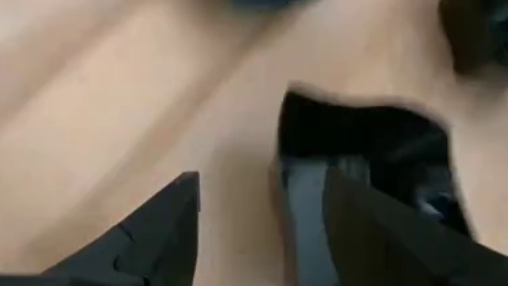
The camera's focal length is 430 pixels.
> Could you tell me how far to the left or right the black plate at (373, 156) is from the fingers? No need to be exact. Spell it out.
right by forty-nine millimetres
> By how much should the gripper move forward to bring its tips level with the black plate at (373, 156)? No need to be exact. Spell it out.
fifty-one millimetres
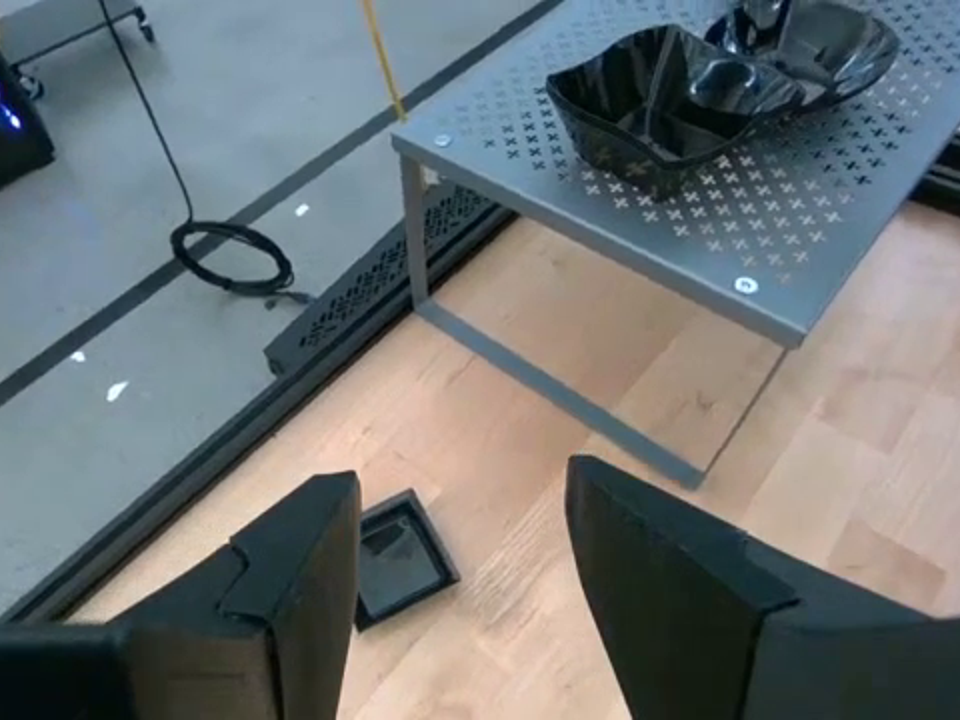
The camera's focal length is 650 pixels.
> Could you tell me how far to the left or right the small square plate at (397, 563) is from the fingers? No need to be exact. Spell it out.
left by eleven millimetres
> By how much should the gripper move forward to bring its tips level with the small square plate at (397, 563)? No need to be exact. Spell it out.
two hundred eleven millimetres
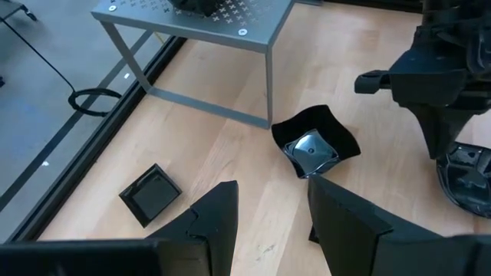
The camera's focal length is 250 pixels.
> Could you tell me how far to the left or right the wavy-edged plate at (314, 145) is from the fingers? No need to be exact. Spell it out.
right by eighty-two millimetres
> By how much should the gripper move forward to bring its tips level with the wavy-edged plate at (314, 145)? No need to be exact. Spell it out.
two hundred twenty-four millimetres
